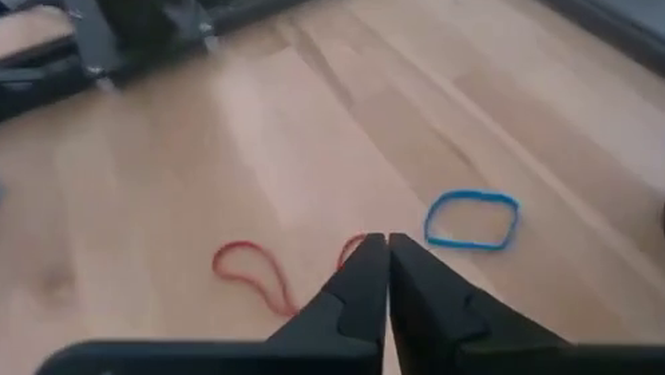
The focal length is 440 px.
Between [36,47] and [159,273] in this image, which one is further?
[36,47]

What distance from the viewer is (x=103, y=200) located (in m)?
0.338

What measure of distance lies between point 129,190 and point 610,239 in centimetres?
34.8

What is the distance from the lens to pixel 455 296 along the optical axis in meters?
0.073

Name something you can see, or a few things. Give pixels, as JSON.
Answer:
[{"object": "blue band", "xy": [472, 218]}, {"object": "red band", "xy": [254, 272]}]

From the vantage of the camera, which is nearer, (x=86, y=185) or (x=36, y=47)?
(x=86, y=185)

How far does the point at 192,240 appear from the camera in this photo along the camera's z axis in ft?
1.013

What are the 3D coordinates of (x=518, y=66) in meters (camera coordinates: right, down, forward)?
(0.166, -0.108, 0.383)

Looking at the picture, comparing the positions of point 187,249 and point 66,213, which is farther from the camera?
point 66,213

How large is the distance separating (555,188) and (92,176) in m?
0.356

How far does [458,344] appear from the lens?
0.196ft

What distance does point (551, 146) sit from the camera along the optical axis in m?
0.327

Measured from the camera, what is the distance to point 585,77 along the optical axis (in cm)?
36.7

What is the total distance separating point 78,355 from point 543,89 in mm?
396

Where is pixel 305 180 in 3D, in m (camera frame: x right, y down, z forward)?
(-0.020, -0.006, 0.331)

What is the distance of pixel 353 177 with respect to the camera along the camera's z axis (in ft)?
1.076

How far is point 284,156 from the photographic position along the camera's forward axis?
0.347m

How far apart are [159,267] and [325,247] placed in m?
0.114
